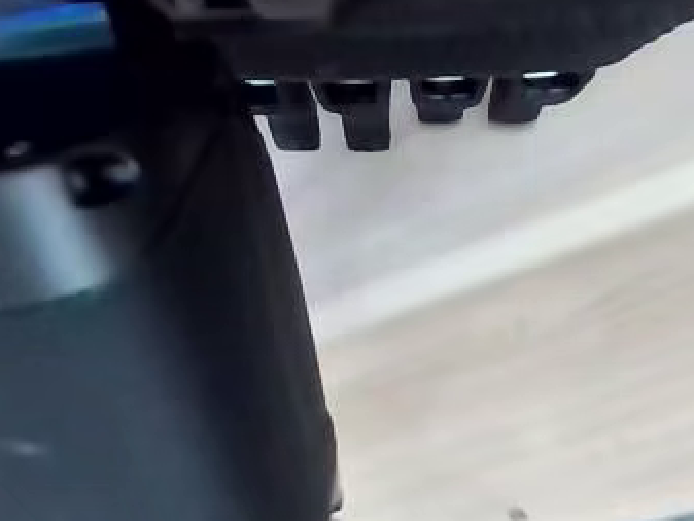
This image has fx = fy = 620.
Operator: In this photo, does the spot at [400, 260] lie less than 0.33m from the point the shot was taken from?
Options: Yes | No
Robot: Yes
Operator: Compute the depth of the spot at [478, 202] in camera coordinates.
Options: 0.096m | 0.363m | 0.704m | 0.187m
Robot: 0.187m
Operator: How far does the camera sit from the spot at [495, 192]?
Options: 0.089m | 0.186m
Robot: 0.186m
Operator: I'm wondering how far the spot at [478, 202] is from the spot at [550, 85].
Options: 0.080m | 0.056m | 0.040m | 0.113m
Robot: 0.080m
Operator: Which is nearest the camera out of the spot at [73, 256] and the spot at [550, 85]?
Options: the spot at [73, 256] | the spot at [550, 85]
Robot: the spot at [73, 256]
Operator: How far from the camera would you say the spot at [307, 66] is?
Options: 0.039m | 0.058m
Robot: 0.058m
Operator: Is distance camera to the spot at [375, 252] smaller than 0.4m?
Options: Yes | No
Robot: Yes
